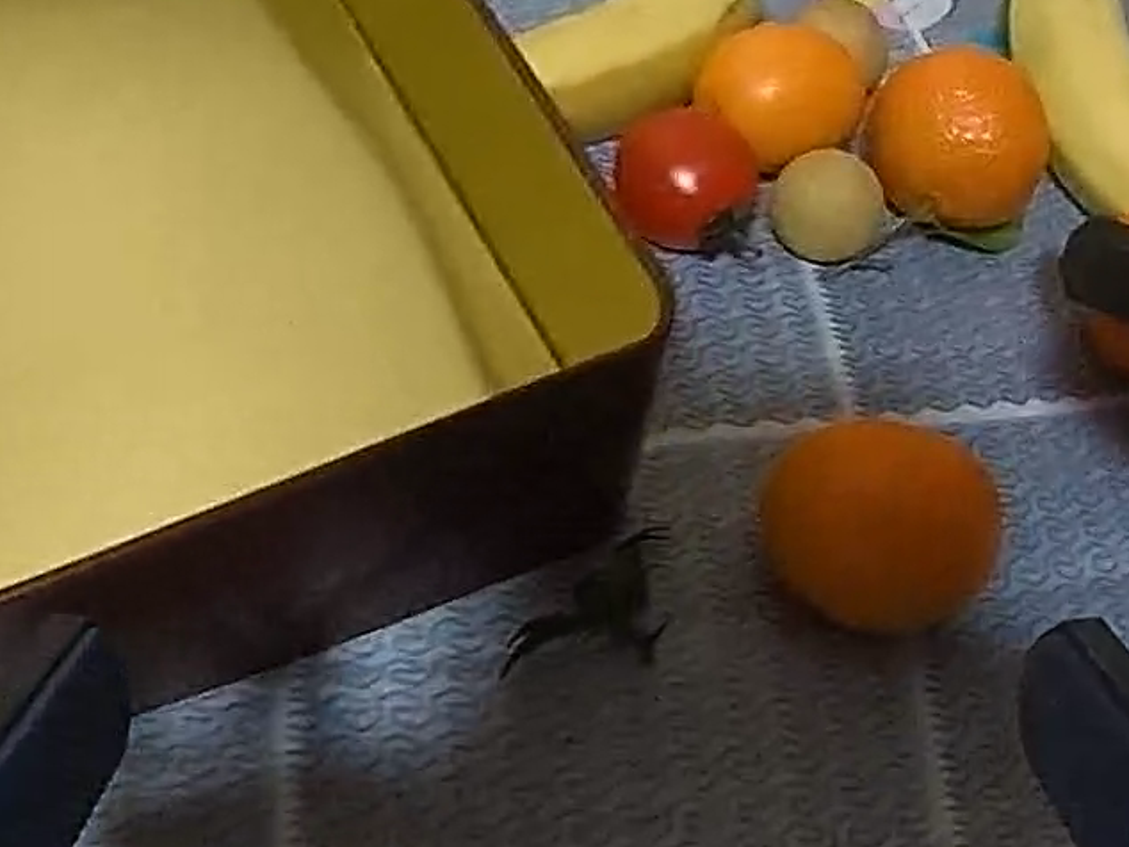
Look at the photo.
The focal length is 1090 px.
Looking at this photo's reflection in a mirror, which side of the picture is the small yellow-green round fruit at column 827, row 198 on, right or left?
left
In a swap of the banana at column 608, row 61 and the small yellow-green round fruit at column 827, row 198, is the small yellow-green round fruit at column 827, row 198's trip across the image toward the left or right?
left
